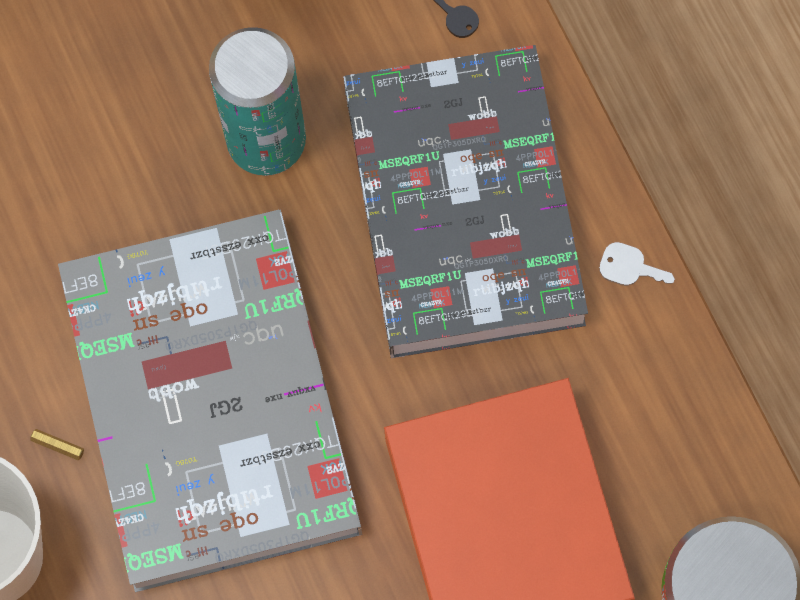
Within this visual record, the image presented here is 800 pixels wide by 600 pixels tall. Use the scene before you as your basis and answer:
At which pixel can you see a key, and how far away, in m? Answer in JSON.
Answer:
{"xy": [459, 19], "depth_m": 1.715}

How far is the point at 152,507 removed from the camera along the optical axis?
1599 millimetres

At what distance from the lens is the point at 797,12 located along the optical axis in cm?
239.3

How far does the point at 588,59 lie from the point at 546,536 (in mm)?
894

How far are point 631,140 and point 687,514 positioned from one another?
2.607 feet

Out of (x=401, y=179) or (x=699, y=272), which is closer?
(x=401, y=179)

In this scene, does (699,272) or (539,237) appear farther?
(699,272)

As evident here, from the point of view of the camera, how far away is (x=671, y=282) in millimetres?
1660

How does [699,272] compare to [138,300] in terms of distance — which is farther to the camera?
[699,272]

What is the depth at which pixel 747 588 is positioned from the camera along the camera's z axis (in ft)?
5.15

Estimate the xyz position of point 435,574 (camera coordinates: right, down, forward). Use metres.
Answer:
(0.022, 0.169, 1.570)

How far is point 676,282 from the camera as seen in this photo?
65.46 inches

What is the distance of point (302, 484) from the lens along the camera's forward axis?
1.60 meters

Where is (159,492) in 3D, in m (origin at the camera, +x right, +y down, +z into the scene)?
(-0.151, 0.121, 1.602)

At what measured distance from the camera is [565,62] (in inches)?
67.27

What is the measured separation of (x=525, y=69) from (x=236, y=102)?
216mm

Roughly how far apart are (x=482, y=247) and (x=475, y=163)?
5.8 centimetres

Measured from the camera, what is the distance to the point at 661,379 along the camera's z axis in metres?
1.64
